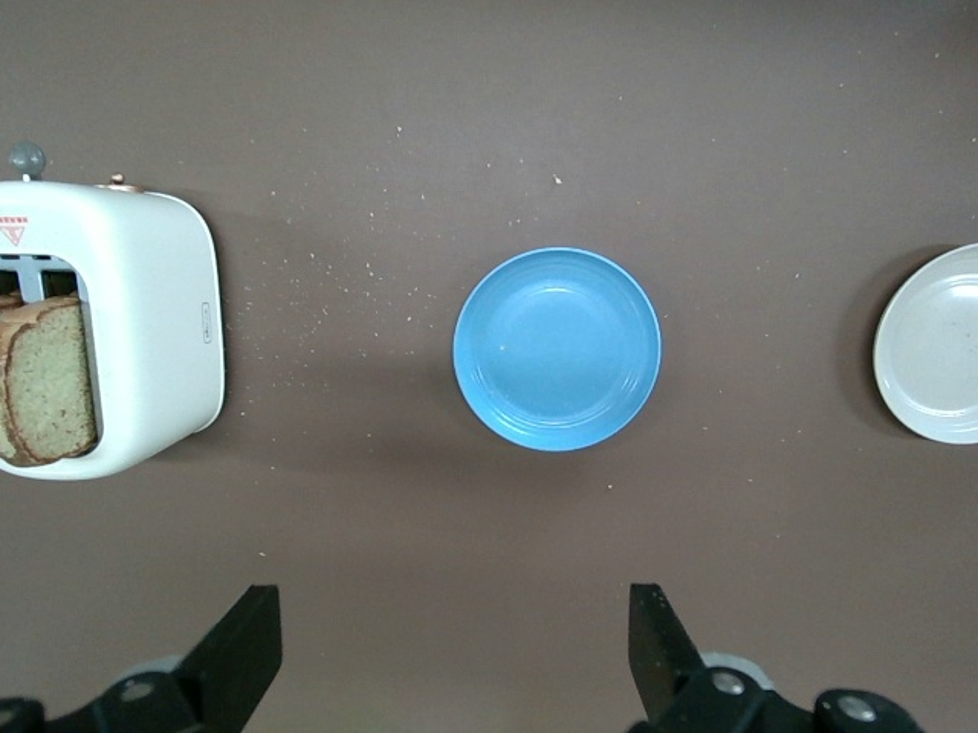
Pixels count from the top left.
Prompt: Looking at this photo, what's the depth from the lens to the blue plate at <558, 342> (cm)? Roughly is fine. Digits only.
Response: 58

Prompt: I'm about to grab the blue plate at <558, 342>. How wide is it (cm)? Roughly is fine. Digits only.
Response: 20

